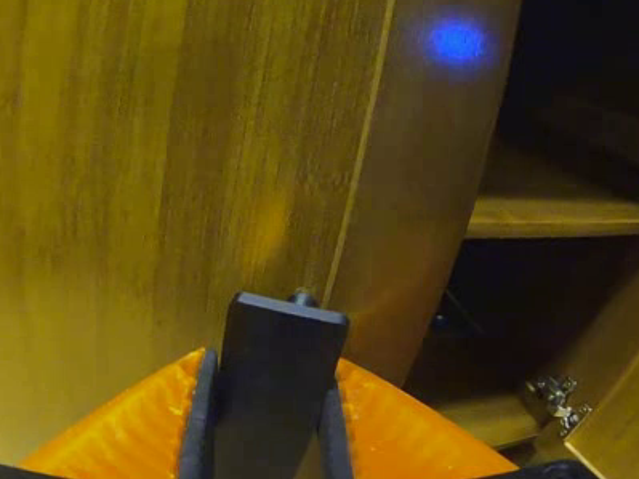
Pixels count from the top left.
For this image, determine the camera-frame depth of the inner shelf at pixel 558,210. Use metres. Around 0.330 m.
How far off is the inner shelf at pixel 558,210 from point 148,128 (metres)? 0.292 m
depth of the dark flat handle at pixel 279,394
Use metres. Roughly 0.121 m from the viewpoint.
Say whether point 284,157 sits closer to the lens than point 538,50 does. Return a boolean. true
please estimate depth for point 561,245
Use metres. I'd say 0.479 m.
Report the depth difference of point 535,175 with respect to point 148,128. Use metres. Point 535,175 is 0.286 m farther back.
